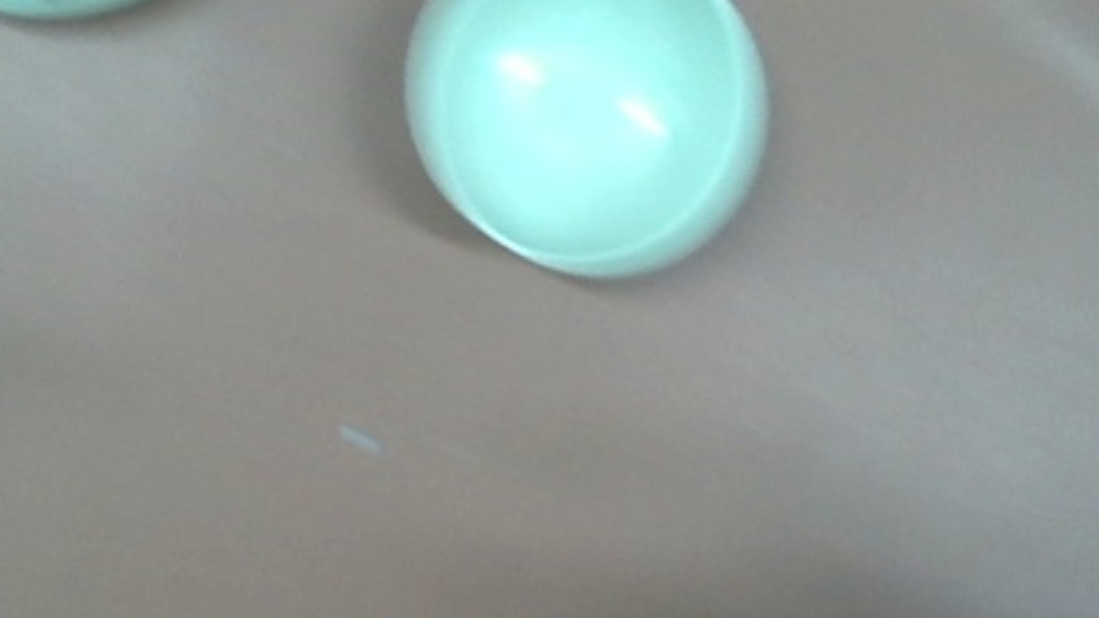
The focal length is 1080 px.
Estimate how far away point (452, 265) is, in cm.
48.7
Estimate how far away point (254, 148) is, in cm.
47.6
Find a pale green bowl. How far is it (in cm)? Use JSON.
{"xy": [585, 96], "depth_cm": 47.4}
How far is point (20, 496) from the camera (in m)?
0.481
